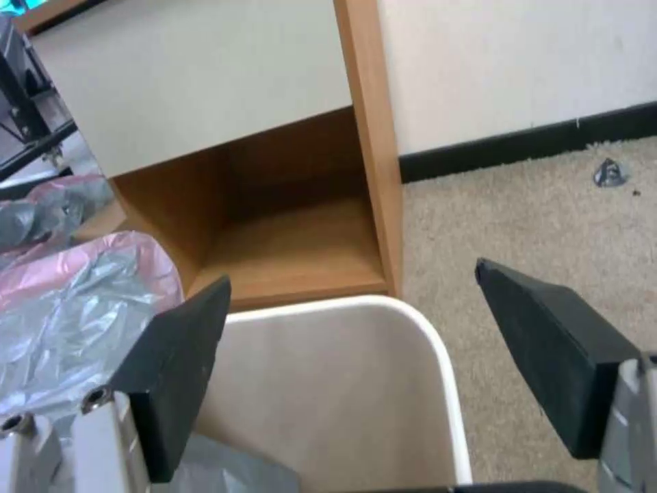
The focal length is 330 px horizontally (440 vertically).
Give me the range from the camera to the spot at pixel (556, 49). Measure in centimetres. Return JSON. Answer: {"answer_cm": 62.2}
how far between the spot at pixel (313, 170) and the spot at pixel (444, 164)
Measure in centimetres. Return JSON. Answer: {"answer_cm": 30.3}
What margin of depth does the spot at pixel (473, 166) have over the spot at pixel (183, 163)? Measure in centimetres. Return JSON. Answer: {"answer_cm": 11.0}
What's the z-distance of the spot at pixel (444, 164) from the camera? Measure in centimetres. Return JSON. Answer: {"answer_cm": 76.6}
